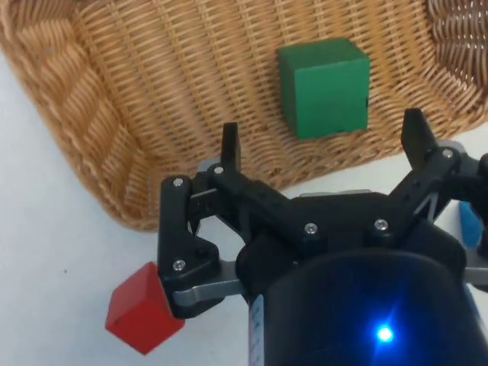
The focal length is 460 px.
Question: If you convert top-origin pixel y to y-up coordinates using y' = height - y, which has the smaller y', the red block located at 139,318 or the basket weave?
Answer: The red block

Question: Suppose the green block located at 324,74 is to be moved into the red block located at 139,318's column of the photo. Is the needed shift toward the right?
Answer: No

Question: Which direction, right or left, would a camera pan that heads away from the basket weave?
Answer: Right

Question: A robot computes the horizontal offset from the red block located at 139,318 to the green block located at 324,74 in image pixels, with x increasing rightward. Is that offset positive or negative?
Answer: Positive

